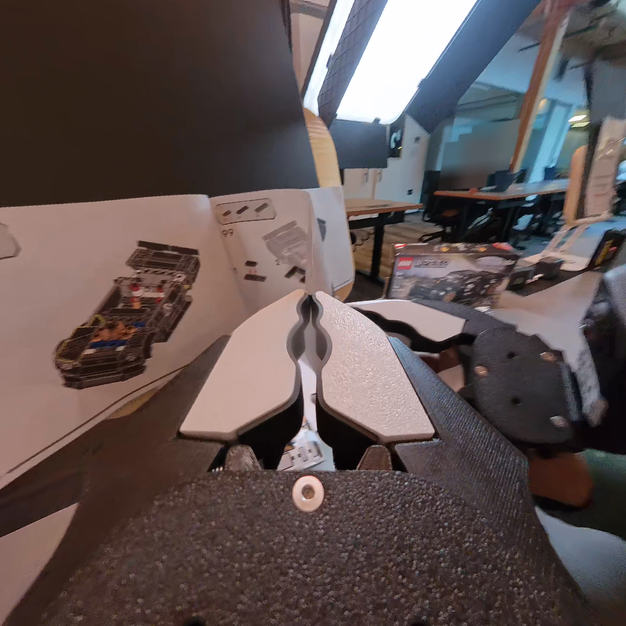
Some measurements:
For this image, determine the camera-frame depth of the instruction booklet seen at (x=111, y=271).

6.4 in.

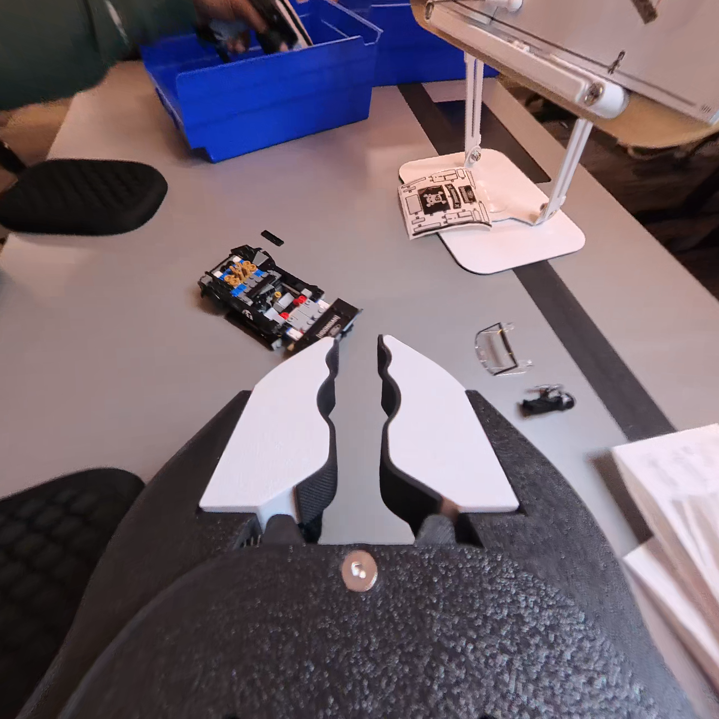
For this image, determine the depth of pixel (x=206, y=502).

2.5 in.

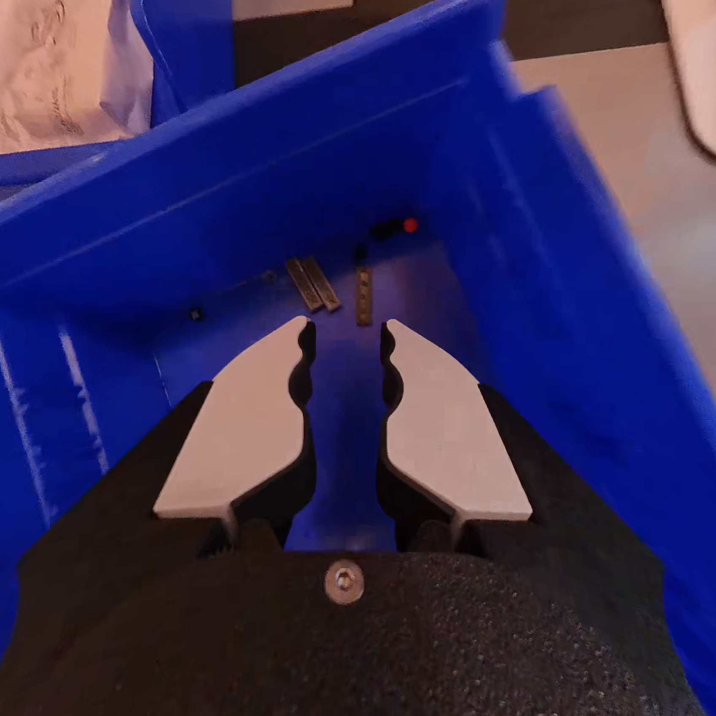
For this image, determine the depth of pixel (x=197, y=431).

3.0 in.

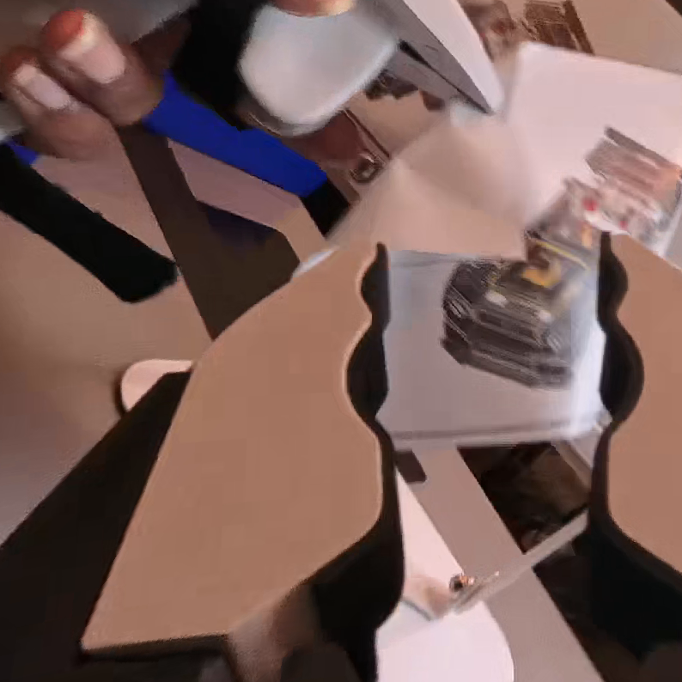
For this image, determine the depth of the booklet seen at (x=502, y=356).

7.2 in.

